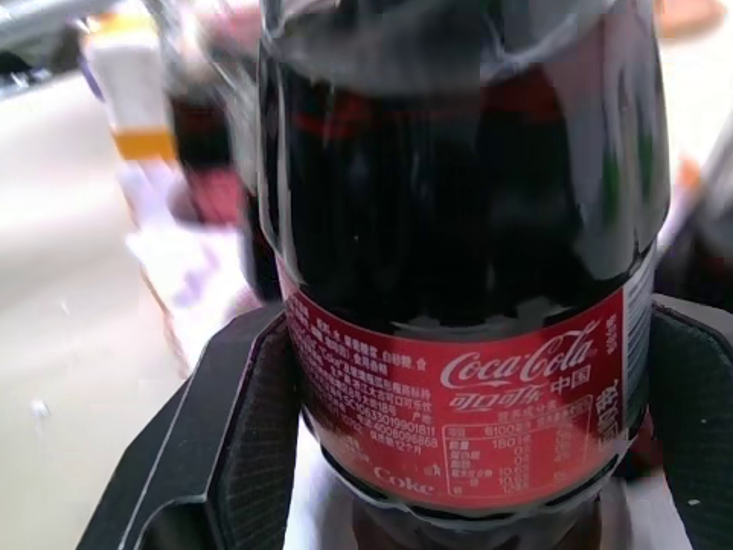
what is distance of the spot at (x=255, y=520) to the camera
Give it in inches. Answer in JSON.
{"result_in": 2.7}
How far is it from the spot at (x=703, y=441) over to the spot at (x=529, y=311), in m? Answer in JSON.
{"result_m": 0.031}
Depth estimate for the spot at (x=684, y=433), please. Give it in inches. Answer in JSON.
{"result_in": 3.0}
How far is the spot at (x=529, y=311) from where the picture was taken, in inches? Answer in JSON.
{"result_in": 2.4}
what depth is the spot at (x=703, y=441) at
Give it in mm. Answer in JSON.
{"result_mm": 72}
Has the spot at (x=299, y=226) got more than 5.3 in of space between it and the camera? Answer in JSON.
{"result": false}
